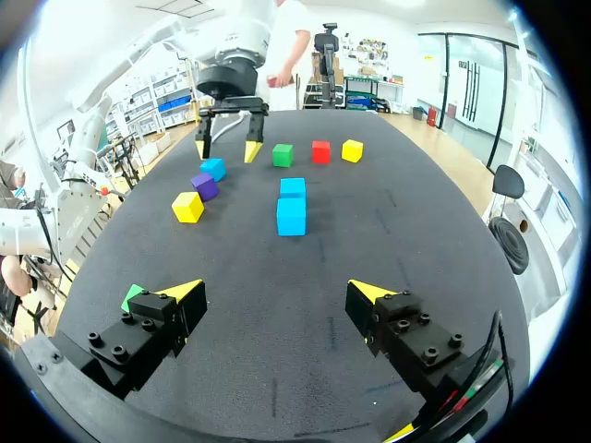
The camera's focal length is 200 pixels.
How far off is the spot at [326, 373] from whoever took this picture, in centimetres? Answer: ~10.9 centimetres.
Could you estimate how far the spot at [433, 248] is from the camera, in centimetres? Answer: ~18.0 centimetres.
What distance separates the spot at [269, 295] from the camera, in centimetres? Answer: ~16.6 centimetres.
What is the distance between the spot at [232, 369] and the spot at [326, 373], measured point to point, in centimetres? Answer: ~7.4 centimetres.
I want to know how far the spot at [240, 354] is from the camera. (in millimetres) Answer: ~125 millimetres.
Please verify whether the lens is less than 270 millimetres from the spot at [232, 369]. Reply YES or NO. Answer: YES.
